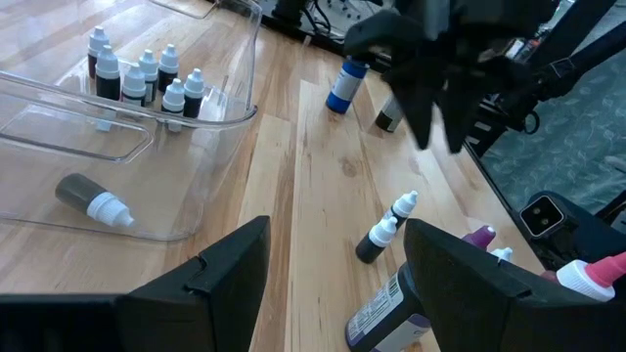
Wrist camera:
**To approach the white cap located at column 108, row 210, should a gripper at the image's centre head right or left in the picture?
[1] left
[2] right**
1

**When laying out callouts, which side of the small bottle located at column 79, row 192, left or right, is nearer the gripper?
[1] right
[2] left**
1

